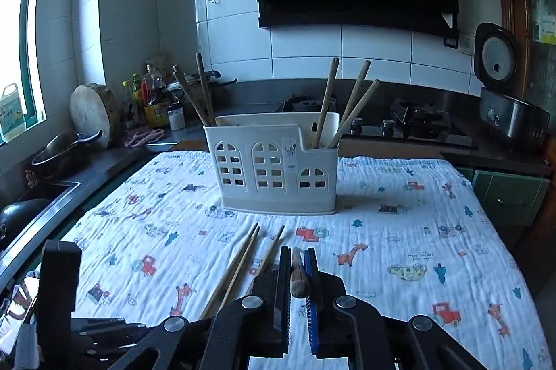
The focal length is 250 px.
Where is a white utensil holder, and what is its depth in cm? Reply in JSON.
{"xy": [269, 168], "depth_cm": 35.2}
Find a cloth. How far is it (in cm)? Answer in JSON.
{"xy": [412, 242], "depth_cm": 31.8}
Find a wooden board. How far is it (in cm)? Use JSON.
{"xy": [94, 108], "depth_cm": 69.5}
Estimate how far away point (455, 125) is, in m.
0.857
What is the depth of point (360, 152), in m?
0.592
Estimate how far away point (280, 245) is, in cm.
32.8
